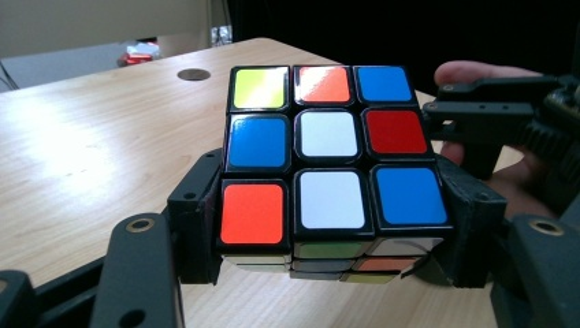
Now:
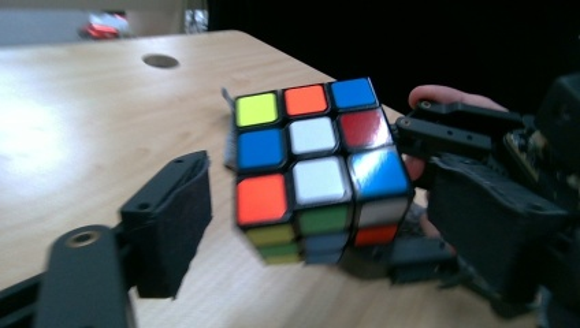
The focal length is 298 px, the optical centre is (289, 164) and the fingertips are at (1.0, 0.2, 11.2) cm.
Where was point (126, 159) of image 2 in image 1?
[171, 166]
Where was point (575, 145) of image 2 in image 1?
out of view
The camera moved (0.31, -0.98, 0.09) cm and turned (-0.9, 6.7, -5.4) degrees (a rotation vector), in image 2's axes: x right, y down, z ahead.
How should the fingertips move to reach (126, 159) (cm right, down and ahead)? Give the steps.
Same point in image 1: (171, 166)
Lens distortion: small
With the camera's turn undone = (171, 166) rotated by (0.9, -6.7, 5.4) degrees = (129, 148)
Parallax in y = 148 - 159 = -11 px
Pixels from centre = 148 - 164 = -16 px
Depth = (focal length * move down - pixels from centre * move ahead) / parallax = (298 * (-0.98) - (-16) * 0.09) / (-11) = (-292.04 - (-1.44)) / (-11) = -290.6 / (-11) = 26.4 cm
Right of the camera = (x - centre x) * depth / focal length = (126 - 289) * 26.4 / 298 = -14.4 cm
Down from the camera = (y - centre y) * depth / focal length = (159 - 164) * 26.4 / 298 = -0.4 cm
From the fingertips = (right, down, depth) - fingertips = (-14.4, -0.4, 26.4) - (1.0, 0.2, 11.2) = (-15.4, -0.6, 15.2) cm
Between the fingers? no
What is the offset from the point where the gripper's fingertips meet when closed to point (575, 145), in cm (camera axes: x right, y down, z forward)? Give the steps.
Same point in image 1: out of view, so can't triangulate
Estimated depth: about 12.1 cm
Right of the camera = (x - centre x) * depth / focal length = (575 - 289) * 12.1 / 298 = 11.6 cm
Down from the camera = (y - centre y) * depth / focal length = (145 - 164) * 12.1 / 298 = -0.8 cm
From the fingertips = (right, down, depth) - fingertips = (11.6, -0.8, 12.1) - (1.0, 0.2, 11.2) = (10.6, -1.0, 0.9) cm
Between the fingers? no
